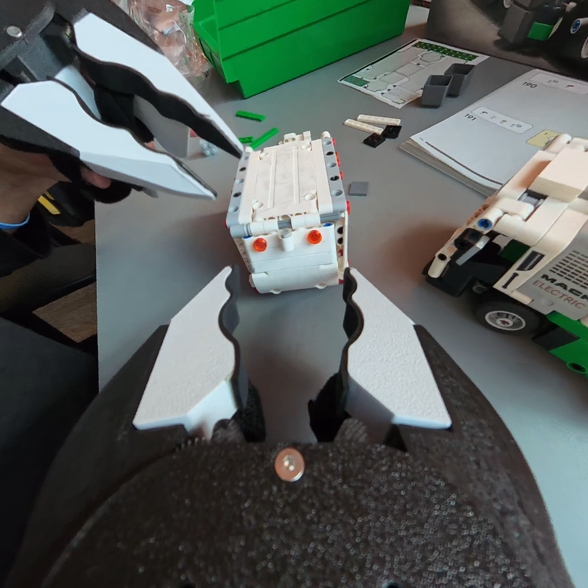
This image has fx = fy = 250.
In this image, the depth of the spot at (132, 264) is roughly 236 millimeters.
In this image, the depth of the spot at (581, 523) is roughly 109 millimeters.
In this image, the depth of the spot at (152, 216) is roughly 266 millimeters.
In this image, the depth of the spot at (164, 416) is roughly 62 millimeters.
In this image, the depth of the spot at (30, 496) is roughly 155 millimeters.
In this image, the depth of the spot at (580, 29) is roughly 238 millimeters.
